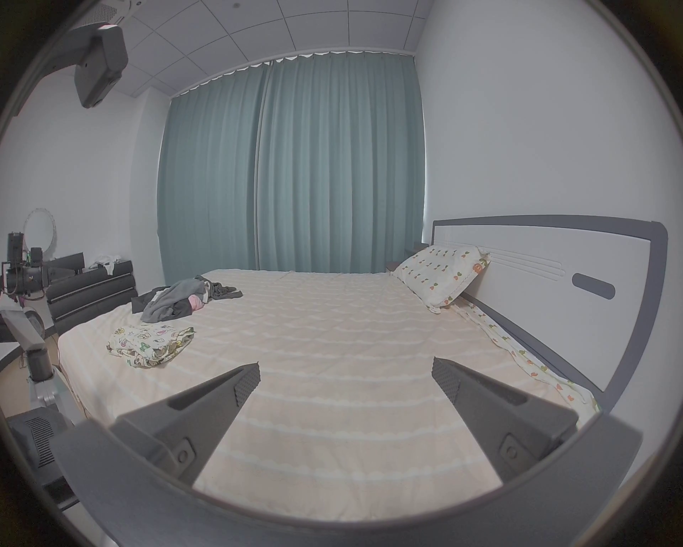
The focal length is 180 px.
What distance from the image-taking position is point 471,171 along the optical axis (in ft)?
2.765

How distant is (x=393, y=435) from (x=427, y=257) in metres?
1.134

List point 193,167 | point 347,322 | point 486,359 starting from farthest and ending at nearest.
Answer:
point 193,167 → point 347,322 → point 486,359

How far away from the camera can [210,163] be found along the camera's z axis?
5.331 feet

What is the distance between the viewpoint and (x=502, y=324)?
0.601m

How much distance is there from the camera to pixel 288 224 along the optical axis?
1751 millimetres

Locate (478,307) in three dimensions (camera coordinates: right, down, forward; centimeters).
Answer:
(68.7, 16.9, 78.3)

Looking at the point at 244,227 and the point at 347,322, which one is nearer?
the point at 347,322

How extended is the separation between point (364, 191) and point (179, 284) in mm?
1604

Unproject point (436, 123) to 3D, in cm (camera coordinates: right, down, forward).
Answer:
(81.3, -127.9, 118.0)

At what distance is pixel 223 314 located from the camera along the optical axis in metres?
0.717

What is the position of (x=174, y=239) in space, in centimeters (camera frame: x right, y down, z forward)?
(-215.4, -44.2, 185.3)

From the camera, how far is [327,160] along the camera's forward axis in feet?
5.186

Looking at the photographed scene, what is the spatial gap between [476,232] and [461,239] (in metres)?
0.149

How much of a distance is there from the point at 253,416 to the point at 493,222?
3.671ft

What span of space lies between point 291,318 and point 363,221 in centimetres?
127.5

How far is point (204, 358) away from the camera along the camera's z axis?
0.435 m

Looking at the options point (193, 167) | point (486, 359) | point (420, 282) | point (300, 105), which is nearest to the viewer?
point (486, 359)

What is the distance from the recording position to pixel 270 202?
5.582 ft

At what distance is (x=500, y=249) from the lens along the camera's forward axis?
654 millimetres

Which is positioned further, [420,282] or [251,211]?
[251,211]

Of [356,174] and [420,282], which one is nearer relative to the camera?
[420,282]

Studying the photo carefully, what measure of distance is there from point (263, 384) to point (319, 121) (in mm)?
2093
